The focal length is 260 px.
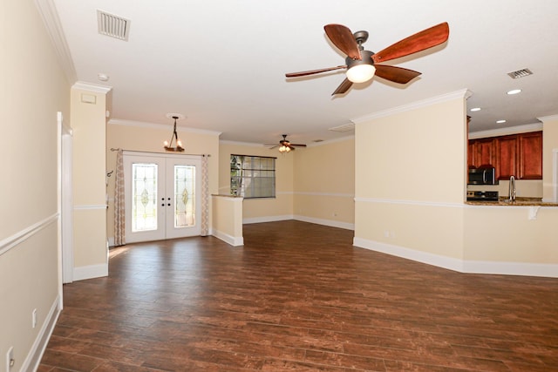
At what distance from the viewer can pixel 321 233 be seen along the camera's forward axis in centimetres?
745

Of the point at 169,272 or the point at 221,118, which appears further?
the point at 221,118

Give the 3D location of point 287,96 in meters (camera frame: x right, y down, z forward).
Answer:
(0.14, -1.48, 4.25)

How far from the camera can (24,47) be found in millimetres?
1841

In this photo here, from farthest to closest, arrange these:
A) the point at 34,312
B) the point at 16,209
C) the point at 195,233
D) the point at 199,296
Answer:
the point at 195,233 → the point at 199,296 → the point at 34,312 → the point at 16,209

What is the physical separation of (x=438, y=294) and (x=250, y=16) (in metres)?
3.80

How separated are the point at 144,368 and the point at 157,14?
2886mm

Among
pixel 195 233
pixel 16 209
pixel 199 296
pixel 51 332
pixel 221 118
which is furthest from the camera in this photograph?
pixel 195 233

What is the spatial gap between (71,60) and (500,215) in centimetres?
635

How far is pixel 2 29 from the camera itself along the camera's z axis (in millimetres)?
1500

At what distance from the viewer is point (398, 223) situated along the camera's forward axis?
5.04 meters

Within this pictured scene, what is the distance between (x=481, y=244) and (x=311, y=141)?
576 cm

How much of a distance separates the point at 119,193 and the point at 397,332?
5.94 meters

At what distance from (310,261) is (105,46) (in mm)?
4209

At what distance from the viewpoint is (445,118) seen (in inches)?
169

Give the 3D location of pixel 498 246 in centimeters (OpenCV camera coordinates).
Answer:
(347, 97, 408)

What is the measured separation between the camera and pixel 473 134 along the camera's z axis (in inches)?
273

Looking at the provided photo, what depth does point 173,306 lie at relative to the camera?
2.96m

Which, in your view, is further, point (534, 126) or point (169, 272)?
point (534, 126)

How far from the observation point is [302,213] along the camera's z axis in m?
9.87

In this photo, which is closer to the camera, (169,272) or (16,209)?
(16,209)

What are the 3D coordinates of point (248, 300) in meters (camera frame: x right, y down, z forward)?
(-0.37, 1.38, 3.09)

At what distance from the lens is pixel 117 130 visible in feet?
19.6
